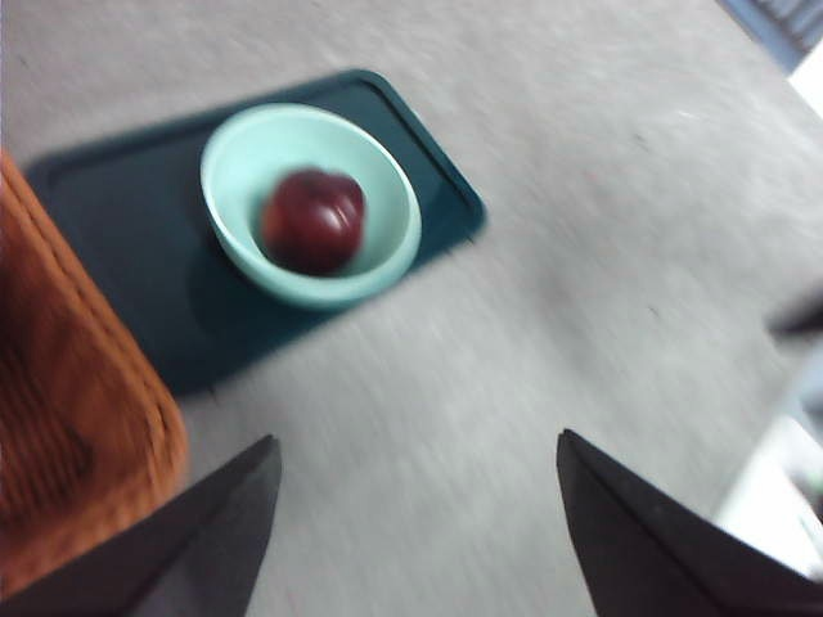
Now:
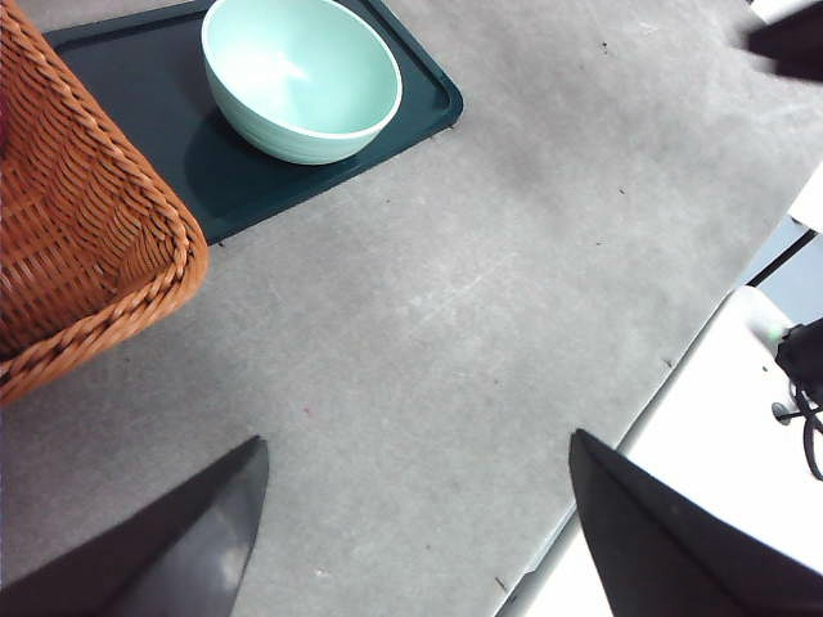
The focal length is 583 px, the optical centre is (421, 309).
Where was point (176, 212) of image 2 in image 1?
[153, 396]
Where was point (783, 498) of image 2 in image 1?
out of view
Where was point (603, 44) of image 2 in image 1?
[638, 137]
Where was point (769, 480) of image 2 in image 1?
out of view
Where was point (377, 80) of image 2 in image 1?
[388, 208]
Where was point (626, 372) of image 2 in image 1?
hidden
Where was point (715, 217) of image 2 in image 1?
[755, 337]
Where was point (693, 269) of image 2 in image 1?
[729, 400]
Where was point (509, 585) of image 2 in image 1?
out of view
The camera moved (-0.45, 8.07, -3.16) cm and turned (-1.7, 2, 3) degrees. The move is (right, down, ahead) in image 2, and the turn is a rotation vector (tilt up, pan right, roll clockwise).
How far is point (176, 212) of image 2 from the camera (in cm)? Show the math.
Same point in image 1: (153, 396)
Lens distortion: small
Corrected for the turn = (153, 396) rotated by (1.7, -2, -3) degrees = (134, 394)
Shift in y = 394 − 212 = 182 px
Pixels from centre = 394 − 309 = 85 px
Depth = (focal length × move down − pixels from centre × move ahead) / shift = (583 × 8.07 − 85 × (-3.16)) / 182 = (4704.81 − (-268.6)) / 182 = 4973.41 / 182 = 27.3 cm
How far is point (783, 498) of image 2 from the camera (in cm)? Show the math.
Same point in image 1: out of view, so can't triangulate
Depth ≈ 42.9 cm
